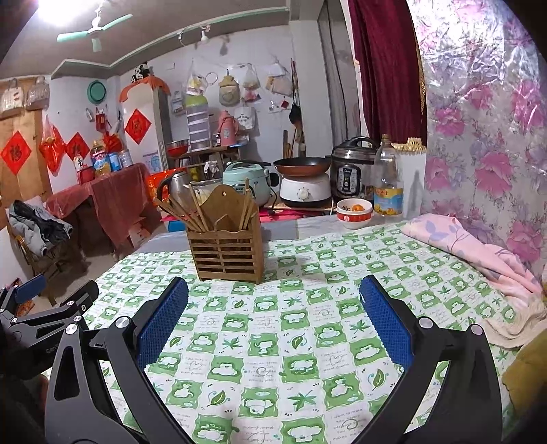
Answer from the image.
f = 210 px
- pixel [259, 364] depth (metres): 0.22
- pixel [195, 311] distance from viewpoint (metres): 0.33
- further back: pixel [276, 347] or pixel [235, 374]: pixel [276, 347]
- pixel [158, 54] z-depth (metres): 1.77
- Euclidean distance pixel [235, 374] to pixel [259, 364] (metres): 0.03
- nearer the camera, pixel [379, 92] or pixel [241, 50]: pixel [379, 92]
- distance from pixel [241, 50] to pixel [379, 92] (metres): 1.92
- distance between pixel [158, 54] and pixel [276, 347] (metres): 3.12
